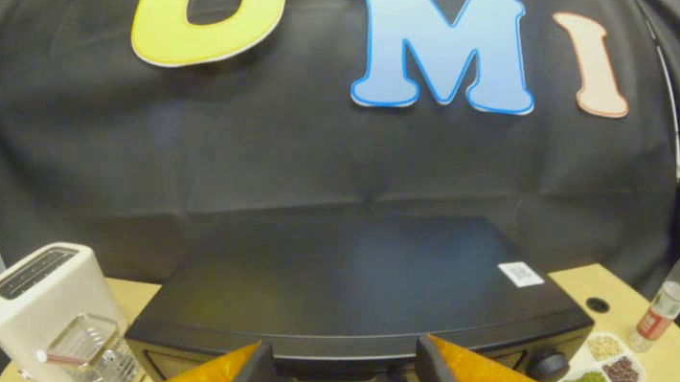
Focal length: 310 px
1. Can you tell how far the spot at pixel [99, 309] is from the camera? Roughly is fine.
That's 12 inches.
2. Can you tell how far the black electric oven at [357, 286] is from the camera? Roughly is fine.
That's 9 inches.
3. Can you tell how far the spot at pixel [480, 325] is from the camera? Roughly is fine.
That's 7 inches.
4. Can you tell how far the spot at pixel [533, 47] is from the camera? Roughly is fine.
That's 18 inches.
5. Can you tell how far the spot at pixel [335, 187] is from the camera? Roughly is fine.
That's 20 inches.
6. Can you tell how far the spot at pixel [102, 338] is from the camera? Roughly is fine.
That's 10 inches.
